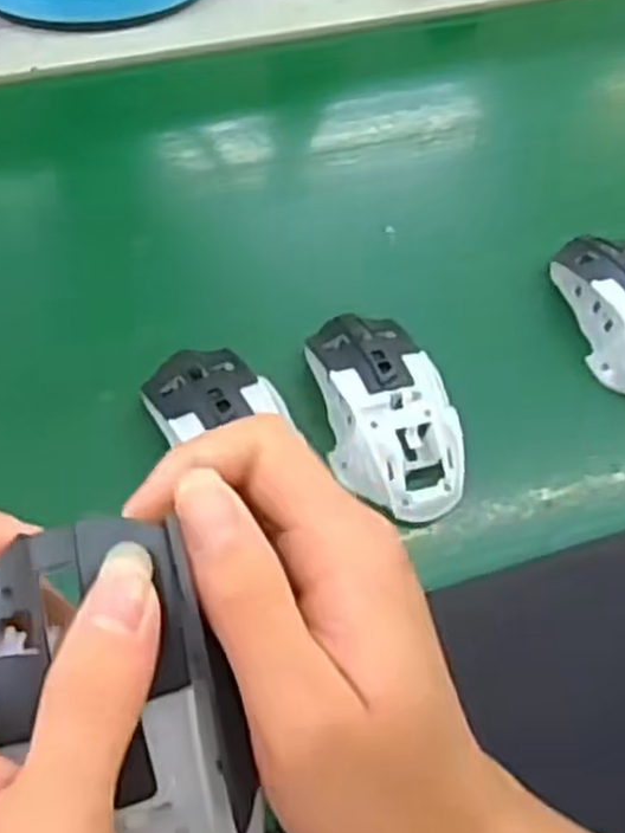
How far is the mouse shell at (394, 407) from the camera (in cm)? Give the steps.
Endpoints: (364, 317), (413, 526)
Physical size ≈ 11.0 cm
Size in the image = √((413 − 364)² + (526 − 317)²) = 215 px
Focal length ≈ 890 px
Distance from the camera = focal length × physical size ÷ size in the image = 890 × 11.0 ÷ 215 = 45.5 cm
